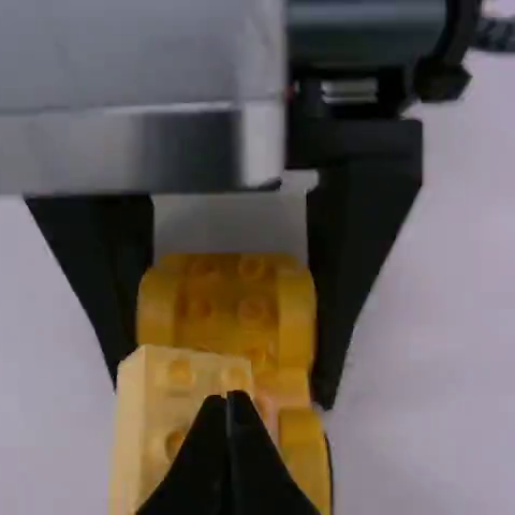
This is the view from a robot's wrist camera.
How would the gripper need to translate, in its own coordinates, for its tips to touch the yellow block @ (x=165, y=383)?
1.5 centimetres left, 0.1 centimetres up, 0.9 centimetres forward
